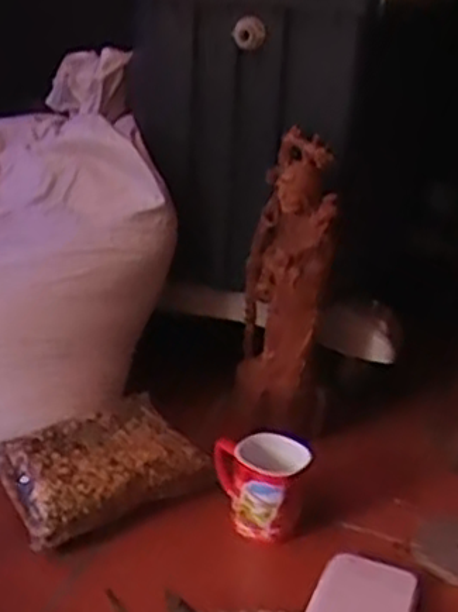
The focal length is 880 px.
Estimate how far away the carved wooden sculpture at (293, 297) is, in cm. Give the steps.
Edges: (297, 127), (253, 429)
Physical size ~ 35.7 cm
Apparent size = sqrt((297 - 253)**2 + (429 - 127)**2) = 305 px
Depth = focal length * physical size / apparent size = 880 * 35.7 / 305 = 103.0 cm
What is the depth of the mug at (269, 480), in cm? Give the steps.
Edges: (263, 431), (263, 542)
Physical size ~ 11.5 cm
Apparent size = 542 - 431 = 111 px
Depth = focal length * physical size / apparent size = 880 * 11.5 / 111 = 91.2 cm
